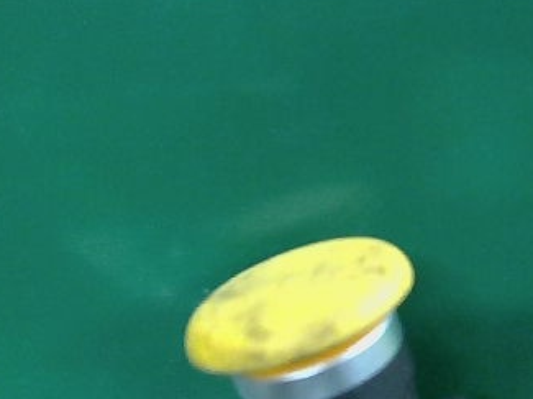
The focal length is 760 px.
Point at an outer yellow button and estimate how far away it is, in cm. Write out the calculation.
Pixel: (307, 301)
Opposite edges: (186, 345), (413, 269)
Size in the image = sqrt((413 - 186)^2 + (345 - 269)^2) = 239 px
True size: about 4.0 cm
Depth = focal length * true size / size in the image = 760 * 4.0 / 239 = 12.7 cm
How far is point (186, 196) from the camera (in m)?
0.140
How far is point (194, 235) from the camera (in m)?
0.142
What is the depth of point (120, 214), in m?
0.140
